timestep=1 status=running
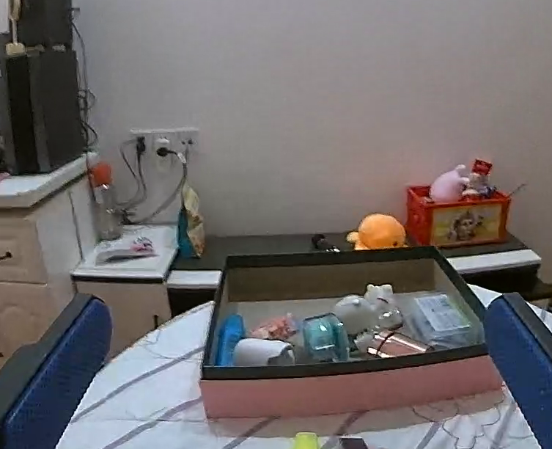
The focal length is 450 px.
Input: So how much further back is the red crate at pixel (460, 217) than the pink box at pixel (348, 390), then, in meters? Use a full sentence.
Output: The depth gap between the pink box at pixel (348, 390) and the farther red crate at pixel (460, 217) is 1.01 metres.
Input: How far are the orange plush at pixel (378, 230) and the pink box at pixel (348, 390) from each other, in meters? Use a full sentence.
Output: As the crow flies, the orange plush at pixel (378, 230) to the pink box at pixel (348, 390) is 0.99 metres.
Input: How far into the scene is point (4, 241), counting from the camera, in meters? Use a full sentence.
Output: Seen from the camera, point (4, 241) lies at a depth of 1.05 metres.
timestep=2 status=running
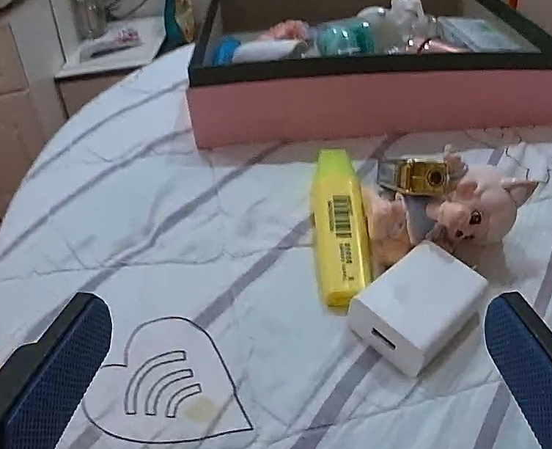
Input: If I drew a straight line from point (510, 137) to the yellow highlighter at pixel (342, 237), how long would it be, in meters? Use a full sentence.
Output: Point (510, 137) and the yellow highlighter at pixel (342, 237) are 0.16 metres apart.
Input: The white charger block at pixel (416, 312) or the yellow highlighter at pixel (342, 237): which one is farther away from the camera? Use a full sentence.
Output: As for the white charger block at pixel (416, 312) and the yellow highlighter at pixel (342, 237), the farther away is the yellow highlighter.
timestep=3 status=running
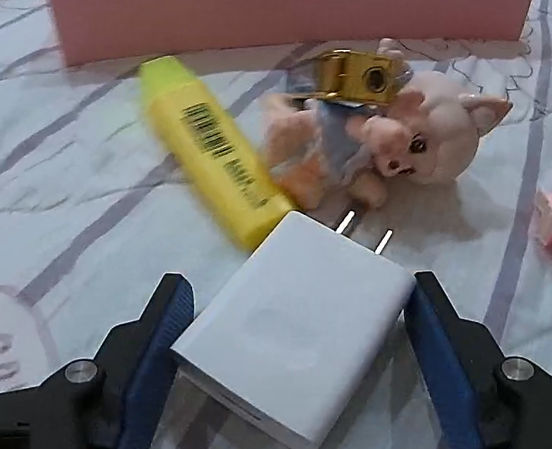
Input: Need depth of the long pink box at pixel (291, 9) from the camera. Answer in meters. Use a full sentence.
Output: Seen from the camera, the long pink box at pixel (291, 9) lies at a depth of 0.21 metres.
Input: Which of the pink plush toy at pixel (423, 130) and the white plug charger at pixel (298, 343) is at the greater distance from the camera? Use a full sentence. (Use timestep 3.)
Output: Depth comparison of the pink plush toy at pixel (423, 130) and the white plug charger at pixel (298, 343): the farther is the pink plush toy.
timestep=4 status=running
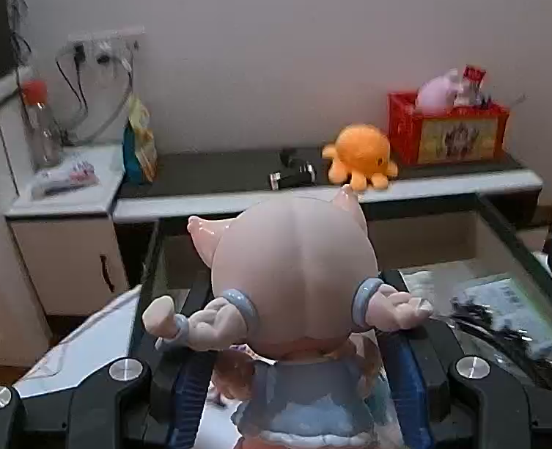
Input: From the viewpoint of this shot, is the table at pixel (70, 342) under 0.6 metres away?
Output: Yes.
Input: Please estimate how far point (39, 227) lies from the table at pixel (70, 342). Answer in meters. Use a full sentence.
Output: Taking depth into account, point (39, 227) and the table at pixel (70, 342) are 0.84 metres apart.
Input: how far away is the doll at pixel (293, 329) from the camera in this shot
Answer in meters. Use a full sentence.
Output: Relative to the camera, the doll at pixel (293, 329) sits at a depth of 0.10 metres.
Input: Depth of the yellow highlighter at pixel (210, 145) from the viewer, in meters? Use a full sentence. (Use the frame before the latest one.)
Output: The range from the camera to the yellow highlighter at pixel (210, 145) is 0.15 metres.
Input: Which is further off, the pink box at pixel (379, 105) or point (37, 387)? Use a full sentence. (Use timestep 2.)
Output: Of the two, the pink box at pixel (379, 105) and point (37, 387), the farther is the pink box at pixel (379, 105).
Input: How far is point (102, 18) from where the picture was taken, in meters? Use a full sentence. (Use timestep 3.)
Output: The distance between the lens and point (102, 18) is 0.20 metres.
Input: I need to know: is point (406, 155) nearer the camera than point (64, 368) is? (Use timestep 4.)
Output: No.
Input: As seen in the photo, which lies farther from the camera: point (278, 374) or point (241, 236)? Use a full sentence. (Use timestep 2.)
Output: Looking at point (278, 374) and point (241, 236), the one further back is point (241, 236).
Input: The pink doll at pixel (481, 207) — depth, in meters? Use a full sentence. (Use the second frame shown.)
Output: In camera coordinates, the pink doll at pixel (481, 207) has a depth of 0.19 metres.
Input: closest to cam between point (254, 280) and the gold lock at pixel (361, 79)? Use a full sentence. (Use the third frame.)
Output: Between point (254, 280) and the gold lock at pixel (361, 79), the one that comes first in depth is point (254, 280).
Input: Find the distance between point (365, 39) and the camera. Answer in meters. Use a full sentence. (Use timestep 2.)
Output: The scene depth at point (365, 39) is 0.30 metres.
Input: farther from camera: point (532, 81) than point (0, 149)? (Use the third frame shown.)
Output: Yes.
